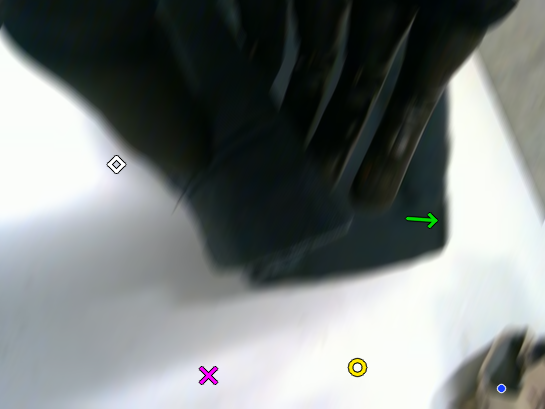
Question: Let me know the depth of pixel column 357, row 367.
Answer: 29.0 cm

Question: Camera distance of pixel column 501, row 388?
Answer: 31.5 cm

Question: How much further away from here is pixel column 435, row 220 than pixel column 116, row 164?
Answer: 18.4 cm

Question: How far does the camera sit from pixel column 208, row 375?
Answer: 22.5 cm

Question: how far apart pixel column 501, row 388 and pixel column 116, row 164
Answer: 39.3 cm

